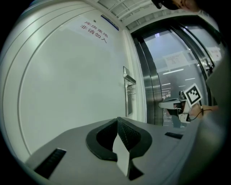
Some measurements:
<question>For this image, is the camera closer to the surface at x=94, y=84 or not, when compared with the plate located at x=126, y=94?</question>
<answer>Yes</answer>
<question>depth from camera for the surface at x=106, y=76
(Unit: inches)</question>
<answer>~9.5 in</answer>
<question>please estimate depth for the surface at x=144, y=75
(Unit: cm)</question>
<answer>~65.3 cm</answer>
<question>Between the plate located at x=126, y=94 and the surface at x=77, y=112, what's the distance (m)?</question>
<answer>~0.267 m</answer>
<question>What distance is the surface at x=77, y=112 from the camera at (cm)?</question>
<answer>~13.1 cm</answer>
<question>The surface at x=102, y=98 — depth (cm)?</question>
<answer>~20.5 cm</answer>
